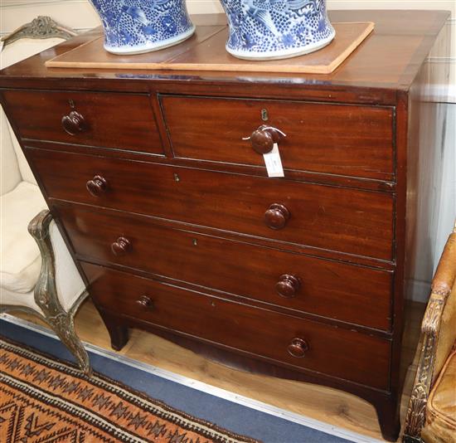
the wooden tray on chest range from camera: 1.64m.
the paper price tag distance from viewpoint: 1.56m.
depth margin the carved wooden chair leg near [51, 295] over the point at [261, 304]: 0.31m.
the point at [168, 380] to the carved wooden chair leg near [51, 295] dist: 0.45m.
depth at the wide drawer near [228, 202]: 1.70m.
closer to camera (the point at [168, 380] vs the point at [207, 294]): The point at [207, 294].
